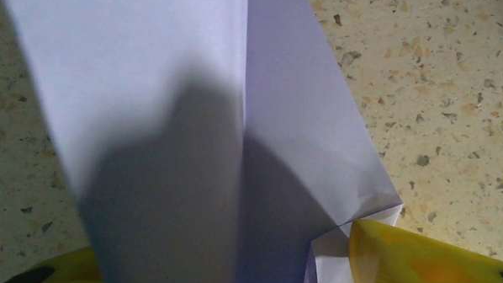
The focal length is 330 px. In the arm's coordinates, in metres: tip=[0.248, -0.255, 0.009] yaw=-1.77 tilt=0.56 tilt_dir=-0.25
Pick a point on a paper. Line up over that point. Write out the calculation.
Paper: at (227, 75)
Where the gripper would land: (273, 236)
Offset right in the image ≈ -0.013 m
Offset up in the image ≈ 0.046 m
Image right, in the arm's axes = (cos(yaw), sin(yaw)) = (cos(-1.77), sin(-1.77)) = (-0.198, -0.980)
Image up, in the arm's axes = (-sin(yaw), cos(yaw)) = (0.980, -0.198)
Move = offset right × image right + offset up × image up = -0.013 × (-0.198, -0.980) + 0.046 × (0.980, -0.198) = (0.048, 0.004) m
Goal = tip + move = (0.248, -0.255) + (0.048, 0.004) = (0.296, -0.251) m
Length of the move = √(0.048² + 0.004²) = 0.048 m
Lined up already (within 0.02 m)? 0.048 ≥ 0.02, so no
